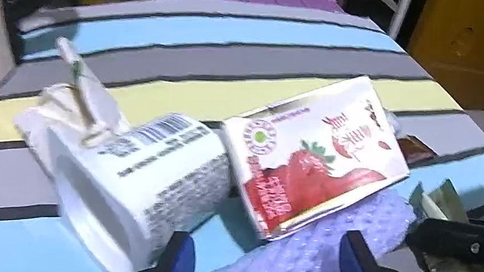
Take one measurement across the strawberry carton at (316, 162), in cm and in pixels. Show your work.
True size ≈ 5.1 cm
Edge pixels: (290, 98), (336, 210)
Size in pixels = √((336 - 290)² + (210 - 98)²) = 121 px
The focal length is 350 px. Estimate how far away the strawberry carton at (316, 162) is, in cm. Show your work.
Distance = focal length · true size / size in pixels = 350 · 5.1 / 121 = 14.8 cm
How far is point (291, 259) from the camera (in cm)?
12.5
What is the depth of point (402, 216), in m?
0.155
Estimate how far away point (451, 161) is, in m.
0.242
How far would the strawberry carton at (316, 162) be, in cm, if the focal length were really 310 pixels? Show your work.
Distance = focal length · true size / size in pixels = 310 · 5.1 / 121 = 13.1 cm
